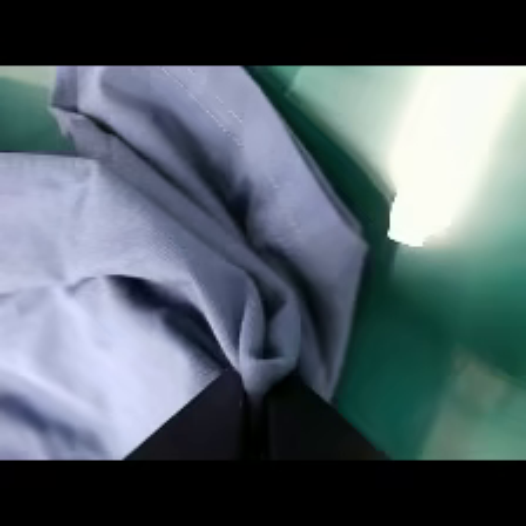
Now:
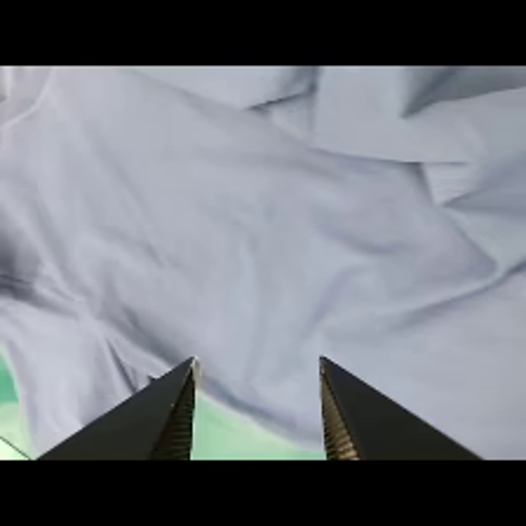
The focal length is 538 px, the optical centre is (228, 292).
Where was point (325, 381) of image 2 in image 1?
on the gripper
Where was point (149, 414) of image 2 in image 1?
on the gripper
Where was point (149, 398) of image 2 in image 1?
on the gripper
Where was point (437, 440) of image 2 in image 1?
on the gripper
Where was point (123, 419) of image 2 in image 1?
on the gripper
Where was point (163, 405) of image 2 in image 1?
on the gripper
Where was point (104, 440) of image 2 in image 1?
on the gripper
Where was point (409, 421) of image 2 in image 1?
on the gripper
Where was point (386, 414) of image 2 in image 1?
on the gripper
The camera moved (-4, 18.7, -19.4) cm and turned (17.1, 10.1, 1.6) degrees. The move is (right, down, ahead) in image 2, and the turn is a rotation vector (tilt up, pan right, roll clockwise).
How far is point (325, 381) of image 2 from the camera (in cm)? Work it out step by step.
In image 1: it moves with the camera, so can't triangulate
Depth ≈ 15.1 cm
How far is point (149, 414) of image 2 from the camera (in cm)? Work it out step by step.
In image 1: it moves with the camera, so can't triangulate
Depth ≈ 12.5 cm
